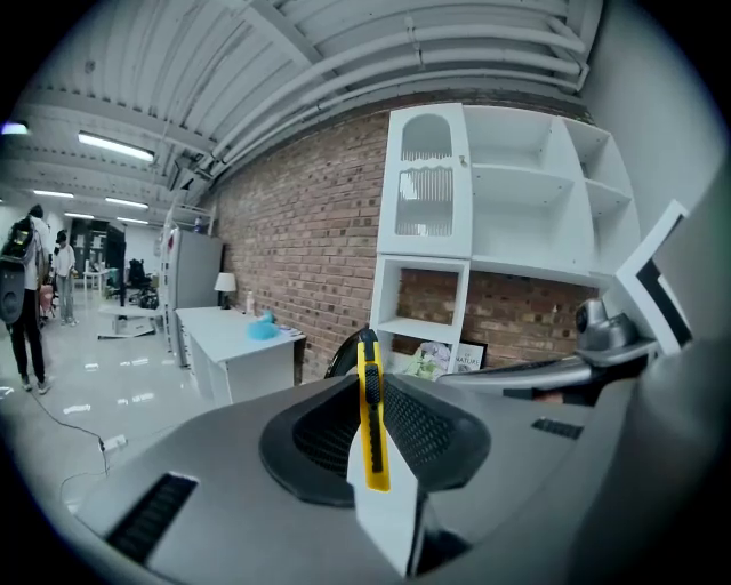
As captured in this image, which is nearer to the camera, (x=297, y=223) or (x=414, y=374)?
(x=414, y=374)

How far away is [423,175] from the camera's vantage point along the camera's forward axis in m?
0.51

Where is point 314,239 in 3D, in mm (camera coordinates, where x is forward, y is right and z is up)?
(1094, -350, 327)

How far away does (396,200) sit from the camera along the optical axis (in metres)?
0.54

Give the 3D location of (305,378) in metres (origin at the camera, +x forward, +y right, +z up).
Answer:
(1.124, -0.447, -0.659)

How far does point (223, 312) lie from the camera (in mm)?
1300

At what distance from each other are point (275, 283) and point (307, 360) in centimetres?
64.0

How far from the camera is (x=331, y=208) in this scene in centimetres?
103.6

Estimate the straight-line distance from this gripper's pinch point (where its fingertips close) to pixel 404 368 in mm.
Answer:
735

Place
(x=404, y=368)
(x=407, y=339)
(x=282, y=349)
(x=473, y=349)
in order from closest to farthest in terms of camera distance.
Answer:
(x=473, y=349) → (x=404, y=368) → (x=407, y=339) → (x=282, y=349)

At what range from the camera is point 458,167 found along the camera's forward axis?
0.45 metres

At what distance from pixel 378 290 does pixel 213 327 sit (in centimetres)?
118.7

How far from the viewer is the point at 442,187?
480 millimetres

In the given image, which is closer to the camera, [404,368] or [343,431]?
[343,431]

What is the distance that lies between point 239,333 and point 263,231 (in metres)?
0.90

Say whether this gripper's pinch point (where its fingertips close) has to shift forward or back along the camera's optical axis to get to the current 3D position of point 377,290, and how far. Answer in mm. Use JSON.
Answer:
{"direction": "forward", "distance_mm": 473}

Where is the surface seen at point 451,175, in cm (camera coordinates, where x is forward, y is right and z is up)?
(46.2, 27.3, 36.5)

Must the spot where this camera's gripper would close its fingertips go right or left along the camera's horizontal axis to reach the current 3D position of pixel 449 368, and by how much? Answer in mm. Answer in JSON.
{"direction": "right", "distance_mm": 249}

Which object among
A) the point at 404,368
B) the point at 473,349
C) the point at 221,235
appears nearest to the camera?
the point at 473,349

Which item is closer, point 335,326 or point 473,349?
point 473,349

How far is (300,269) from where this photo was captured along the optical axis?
3.756ft

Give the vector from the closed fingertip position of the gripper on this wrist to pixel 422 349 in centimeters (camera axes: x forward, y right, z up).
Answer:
(45.9, 18.5, -16.1)

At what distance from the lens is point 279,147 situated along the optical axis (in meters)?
1.34

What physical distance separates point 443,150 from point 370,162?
0.59 meters

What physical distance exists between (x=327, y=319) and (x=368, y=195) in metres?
0.79

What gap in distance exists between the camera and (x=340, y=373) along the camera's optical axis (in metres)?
0.50

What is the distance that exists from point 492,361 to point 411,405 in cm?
85.7
